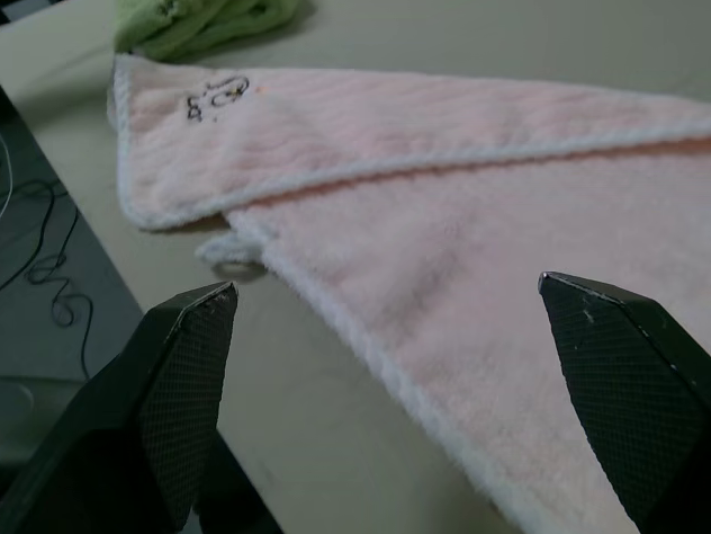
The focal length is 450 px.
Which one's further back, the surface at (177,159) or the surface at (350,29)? The surface at (350,29)
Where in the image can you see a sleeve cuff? Not in this picture
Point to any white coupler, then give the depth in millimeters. No white coupler in this image
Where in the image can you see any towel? (444,221)
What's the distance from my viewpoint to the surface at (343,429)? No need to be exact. About 156 mm
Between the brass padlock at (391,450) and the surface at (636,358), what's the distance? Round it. Brass padlock not found
